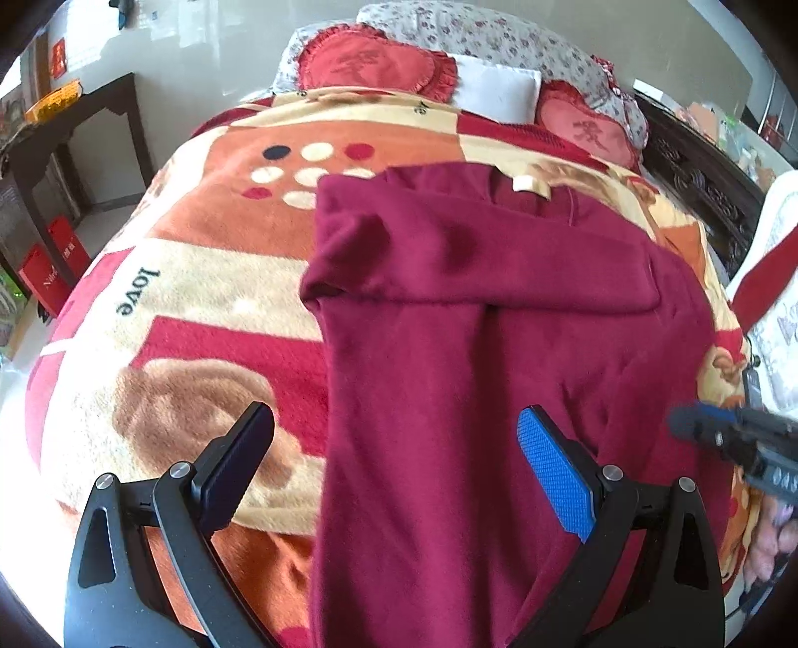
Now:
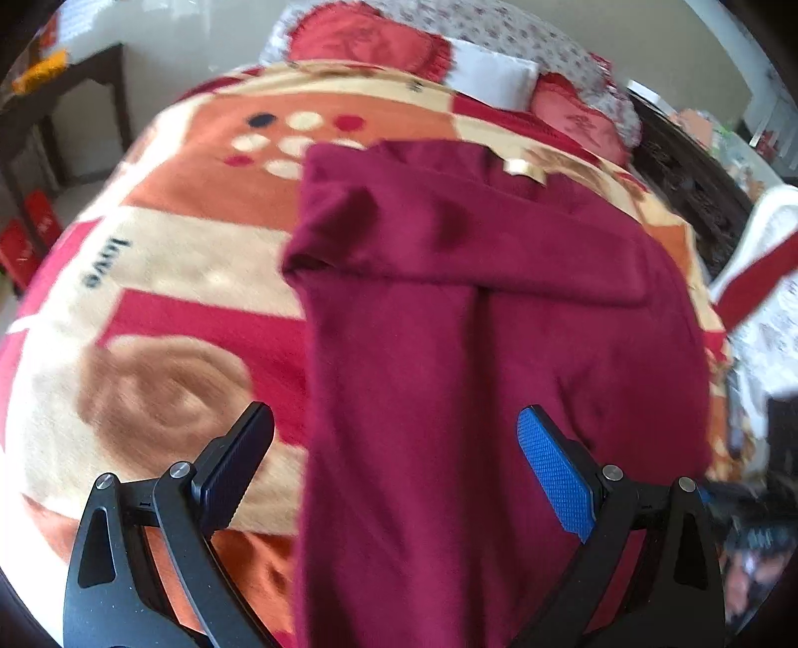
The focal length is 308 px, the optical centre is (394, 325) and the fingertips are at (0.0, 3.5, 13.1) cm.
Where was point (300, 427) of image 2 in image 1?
[322, 440]
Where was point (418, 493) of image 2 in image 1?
[428, 497]
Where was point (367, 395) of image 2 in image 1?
[382, 408]
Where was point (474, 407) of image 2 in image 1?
[481, 416]
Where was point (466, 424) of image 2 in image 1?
[473, 432]
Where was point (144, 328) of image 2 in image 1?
[176, 351]
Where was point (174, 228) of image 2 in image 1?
[199, 258]
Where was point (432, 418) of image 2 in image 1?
[441, 428]
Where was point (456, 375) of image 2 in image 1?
[464, 388]
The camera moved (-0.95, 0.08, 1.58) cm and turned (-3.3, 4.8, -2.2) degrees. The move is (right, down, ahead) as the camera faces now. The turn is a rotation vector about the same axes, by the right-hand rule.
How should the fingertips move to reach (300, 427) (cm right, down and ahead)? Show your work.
In image 1: (322, 440)
Lens distortion: small
Corrected for the turn = (322, 440) rotated by (3.3, -4.8, 2.2) degrees = (292, 419)
Shift in x = 292 − 300 = -8 px, too small to triangulate
Depth ≈ 15.8 cm
Right of the camera ≈ -5.2 cm
Down from the camera ≈ 5.7 cm
From the fingertips = (right, down, depth) − fingertips = (-5.2, 5.7, 15.8) − (0.0, 3.5, 13.1) = (-5.2, 2.2, 2.7) cm
Between the fingers? no
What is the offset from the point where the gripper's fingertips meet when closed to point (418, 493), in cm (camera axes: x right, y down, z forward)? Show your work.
In image 1: (428, 497)
Lens distortion: noticeable, but triangulation still works here
Corrected for the turn = (428, 497) rotated by (3.3, -4.8, 2.2) degrees = (395, 474)
Shift in x = 395 − 418 = -23 px
Pixels from centre = 395 − 394 = 1 px
Depth = (focal length × move right − pixels from centre × move ahead) / shift = (308 × (-0.95) − 1 × 1.58) / (-23) = (-292.6 − 1.58) / (-23) = -294.18 / (-23) = 12.8 cm
Right of the camera ≈ 1.1 cm
Down from the camera ≈ 7.8 cm
From the fingertips = (right, down, depth) − fingertips = (1.1, 7.8, 12.8) − (0.0, 3.5, 13.1) = (1.1, 4.3, -0.3) cm
Between the fingers? no
